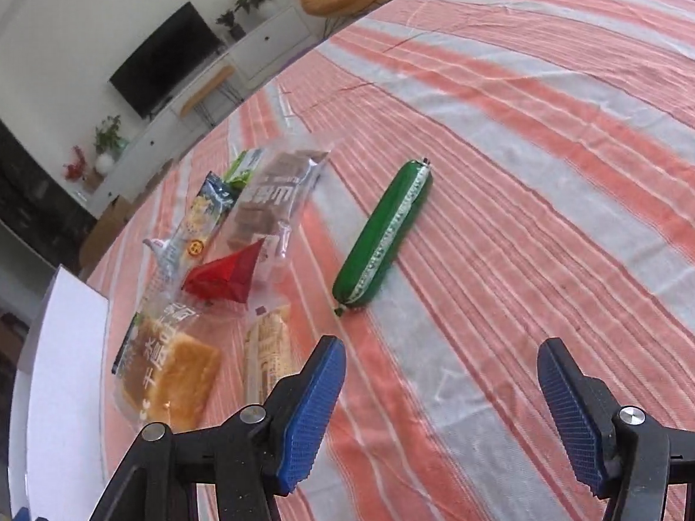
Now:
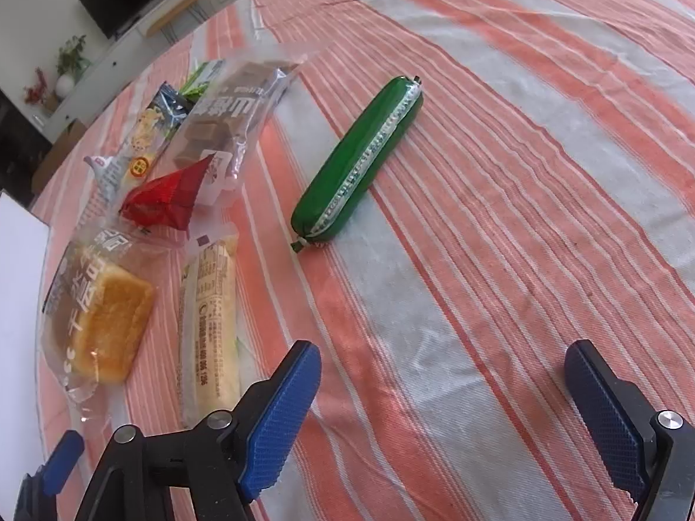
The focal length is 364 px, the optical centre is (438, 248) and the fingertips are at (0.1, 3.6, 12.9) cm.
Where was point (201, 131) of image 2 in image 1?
[249, 216]
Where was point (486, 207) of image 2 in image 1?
[488, 266]
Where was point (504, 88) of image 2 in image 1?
[501, 157]
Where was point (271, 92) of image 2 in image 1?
[306, 180]
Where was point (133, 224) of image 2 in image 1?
[196, 298]
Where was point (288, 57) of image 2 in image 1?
[318, 146]
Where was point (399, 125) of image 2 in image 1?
[413, 204]
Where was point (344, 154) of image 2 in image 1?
[371, 232]
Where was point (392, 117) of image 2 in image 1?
[407, 198]
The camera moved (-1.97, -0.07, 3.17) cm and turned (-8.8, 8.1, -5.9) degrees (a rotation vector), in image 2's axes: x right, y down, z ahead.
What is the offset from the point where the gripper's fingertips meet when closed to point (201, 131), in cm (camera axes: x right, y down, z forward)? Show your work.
Match in image 1: (249, 216)
Lens distortion: too large to triangulate
Estimated depth ≈ 19.7 cm
Right of the camera ≈ -15.8 cm
Down from the camera ≈ -7.9 cm
Offset = (right, down, depth) − fingertips = (-15.8, -7.9, 19.7) − (0.1, 3.6, 12.9) = (-15.9, -11.5, 6.8) cm
Between the fingers? no
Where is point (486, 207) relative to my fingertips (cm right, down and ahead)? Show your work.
Match in image 1: (488, 266)
Lens distortion: small
Without the rotation = (488, 266) rotated by (8.8, -8.1, 5.9) degrees = (437, 212)
Parallax in x = 437 − 486 = -49 px
Pixels from centre = 437 − 438 = -1 px
Depth = (focal length × move right − pixels from centre × move ahead) ÷ parallax = (364 × (-1.97) − (-1) × 3.17) ÷ (-49) = (-717.08 − (-3.17)) ÷ (-49) = -713.91 ÷ (-49) = 14.6 cm
Right of the camera = (x − centre x) × depth ÷ focal length = (486 − 438) × 14.6 ÷ 364 = 1.9 cm
Down from the camera = (y − centre y) × depth ÷ focal length = (207 − 248) × 14.6 ÷ 364 = -1.6 cm
Offset = (right, down, depth) − fingertips = (1.9, -1.6, 14.6) − (0.1, 3.6, 12.9) = (1.8, -5.2, 1.7) cm
Between the fingers? no
